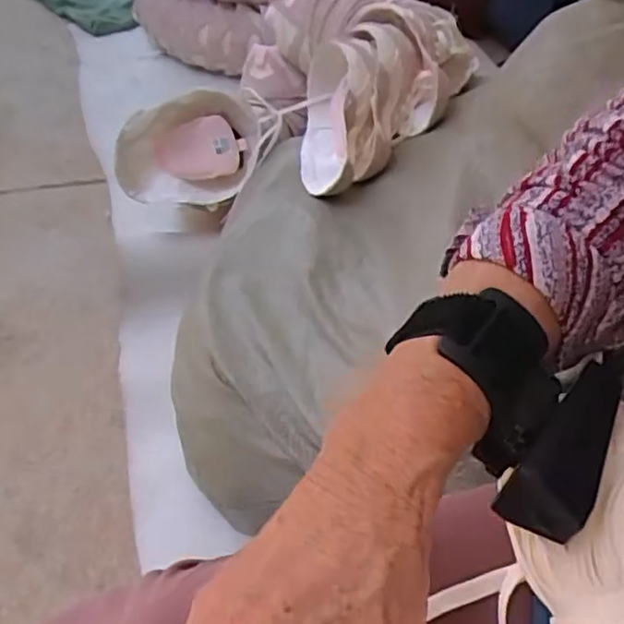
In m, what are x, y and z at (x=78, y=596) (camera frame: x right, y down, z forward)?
(-0.243, 0.296, 0.655)

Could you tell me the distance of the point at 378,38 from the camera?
0.787 m

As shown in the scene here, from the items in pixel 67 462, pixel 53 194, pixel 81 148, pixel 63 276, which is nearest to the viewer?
pixel 67 462

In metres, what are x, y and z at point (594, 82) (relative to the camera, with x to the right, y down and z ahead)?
(0.264, -0.215, 0.590)

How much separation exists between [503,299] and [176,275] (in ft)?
2.289

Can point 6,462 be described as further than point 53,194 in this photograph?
No

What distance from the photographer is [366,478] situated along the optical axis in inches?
8.15

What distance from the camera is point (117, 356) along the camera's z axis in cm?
87.2

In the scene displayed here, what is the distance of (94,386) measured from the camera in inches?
33.49

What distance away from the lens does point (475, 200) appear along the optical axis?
634mm

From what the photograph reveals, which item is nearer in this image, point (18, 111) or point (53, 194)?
point (53, 194)

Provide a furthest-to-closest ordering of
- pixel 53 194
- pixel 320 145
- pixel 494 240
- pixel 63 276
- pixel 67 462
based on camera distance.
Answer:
pixel 53 194 → pixel 63 276 → pixel 320 145 → pixel 67 462 → pixel 494 240

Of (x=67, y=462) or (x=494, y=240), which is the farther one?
(x=67, y=462)

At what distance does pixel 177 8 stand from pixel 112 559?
3.781ft

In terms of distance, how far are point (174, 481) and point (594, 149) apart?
583mm

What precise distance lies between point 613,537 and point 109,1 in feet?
6.158

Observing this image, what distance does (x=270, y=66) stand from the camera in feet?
3.457

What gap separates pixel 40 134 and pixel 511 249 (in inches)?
52.93

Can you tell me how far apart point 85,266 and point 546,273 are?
0.902 meters

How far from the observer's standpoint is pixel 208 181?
922mm

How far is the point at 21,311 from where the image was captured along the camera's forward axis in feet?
3.158

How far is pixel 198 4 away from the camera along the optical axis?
1.377 meters

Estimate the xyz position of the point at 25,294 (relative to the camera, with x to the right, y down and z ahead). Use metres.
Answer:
(-0.452, -0.028, 0.995)
